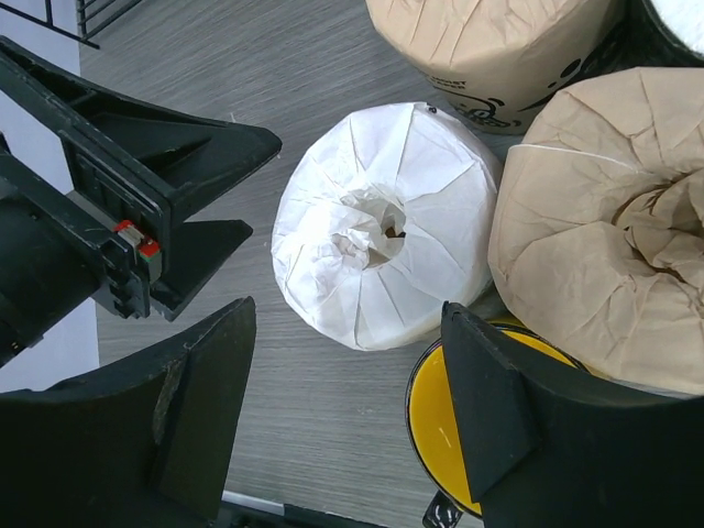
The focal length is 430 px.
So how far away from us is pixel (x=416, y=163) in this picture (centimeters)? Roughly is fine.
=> 17 centimeters
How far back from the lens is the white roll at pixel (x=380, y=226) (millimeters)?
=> 207 millimeters
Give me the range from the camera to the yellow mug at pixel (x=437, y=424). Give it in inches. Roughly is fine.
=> 8 inches
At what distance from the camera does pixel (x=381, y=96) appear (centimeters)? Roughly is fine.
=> 30 centimeters
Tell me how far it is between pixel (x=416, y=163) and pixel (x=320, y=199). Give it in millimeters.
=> 48 millimeters
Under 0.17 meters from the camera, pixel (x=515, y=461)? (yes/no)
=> Yes
